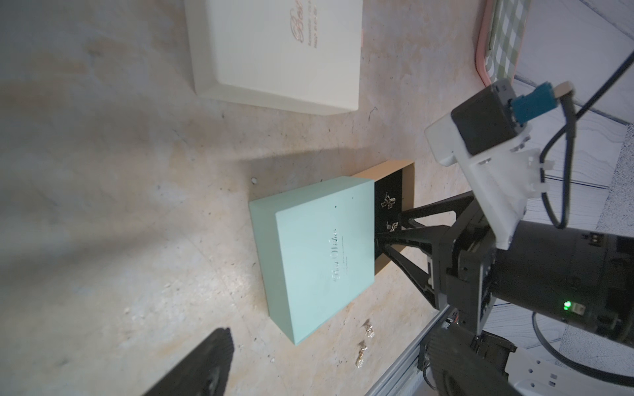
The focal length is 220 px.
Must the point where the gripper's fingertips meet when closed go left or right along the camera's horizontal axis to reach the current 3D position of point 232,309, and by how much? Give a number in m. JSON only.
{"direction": "left", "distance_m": 0.064}

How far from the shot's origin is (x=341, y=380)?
0.268m

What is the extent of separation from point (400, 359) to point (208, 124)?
43.2cm

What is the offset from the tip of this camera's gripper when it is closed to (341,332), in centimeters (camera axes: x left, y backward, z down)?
(-1.8, -15.4, 7.8)

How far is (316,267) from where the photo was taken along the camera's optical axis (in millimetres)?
150

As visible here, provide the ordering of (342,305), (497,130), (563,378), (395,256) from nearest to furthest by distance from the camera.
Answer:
(497,130), (342,305), (395,256), (563,378)

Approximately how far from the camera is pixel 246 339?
167 millimetres

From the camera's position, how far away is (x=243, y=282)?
0.156 m

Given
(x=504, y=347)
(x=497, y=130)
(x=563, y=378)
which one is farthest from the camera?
(x=504, y=347)

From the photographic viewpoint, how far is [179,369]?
0.068 m

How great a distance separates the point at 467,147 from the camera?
127 millimetres

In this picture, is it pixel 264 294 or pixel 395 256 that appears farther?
pixel 395 256

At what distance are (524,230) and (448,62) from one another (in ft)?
0.846

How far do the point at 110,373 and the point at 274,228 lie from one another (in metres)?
0.108

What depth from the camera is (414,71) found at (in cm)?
25.1

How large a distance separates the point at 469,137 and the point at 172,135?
0.160m

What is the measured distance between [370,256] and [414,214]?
0.227ft

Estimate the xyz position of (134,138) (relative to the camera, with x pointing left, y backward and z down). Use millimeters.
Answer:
(89, -104, -32)

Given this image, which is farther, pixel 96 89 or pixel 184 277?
pixel 184 277

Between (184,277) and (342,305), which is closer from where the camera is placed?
(184,277)

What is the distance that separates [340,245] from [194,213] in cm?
9.6

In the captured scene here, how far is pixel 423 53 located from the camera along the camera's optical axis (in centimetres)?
25.6

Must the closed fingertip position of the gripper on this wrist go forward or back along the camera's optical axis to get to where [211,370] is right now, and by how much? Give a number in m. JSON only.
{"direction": "back", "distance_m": 0.019}

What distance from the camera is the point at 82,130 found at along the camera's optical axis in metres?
0.093

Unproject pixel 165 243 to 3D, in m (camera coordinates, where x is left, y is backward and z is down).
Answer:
(0.086, -0.120, 0.017)

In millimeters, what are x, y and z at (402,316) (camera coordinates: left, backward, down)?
(-126, -360, 162)

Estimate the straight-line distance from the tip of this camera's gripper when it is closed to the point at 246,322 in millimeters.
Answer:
94
